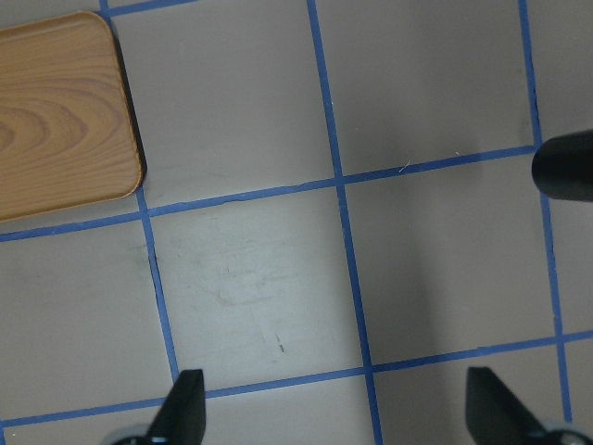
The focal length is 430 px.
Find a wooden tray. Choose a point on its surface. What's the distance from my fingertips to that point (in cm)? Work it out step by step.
Where the fingertips would meet: pixel (332, 377), depth ≈ 16.0 cm
Wooden tray: pixel (69, 148), depth ≈ 51.3 cm
Forward = object depth − fingertip depth = 51.3 − 16.0 = 35.3 cm
Right of the fingertips ≈ -29.0 cm
Down from the fingertips ≈ -14.6 cm
Straight-line distance = √(forward² + right² + down²) = √(35.3² + (-29.0)² + (-14.6)²) = 48.0 cm
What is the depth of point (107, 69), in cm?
50.4
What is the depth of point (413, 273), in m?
0.525
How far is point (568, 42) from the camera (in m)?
0.498
